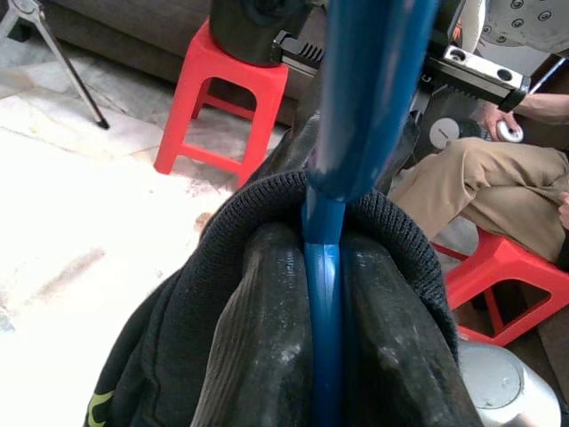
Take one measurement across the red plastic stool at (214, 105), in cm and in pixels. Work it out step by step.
Actual span ≈ 29.5 cm
Opposite edges: (175, 94), (273, 122)
Apparent span = √((273 - 175)² + (122 - 94)²) = 102 px
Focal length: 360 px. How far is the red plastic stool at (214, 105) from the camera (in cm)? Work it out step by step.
Distance = focal length × actual span / apparent span = 360 × 29.5 / 102 = 104.1 cm
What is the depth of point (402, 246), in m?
0.082
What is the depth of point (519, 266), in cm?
87.6
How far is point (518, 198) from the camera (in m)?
0.839
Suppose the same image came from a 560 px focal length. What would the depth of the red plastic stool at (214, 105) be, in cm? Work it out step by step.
Distance = focal length × actual span / apparent span = 560 × 29.5 / 102 = 162.0 cm
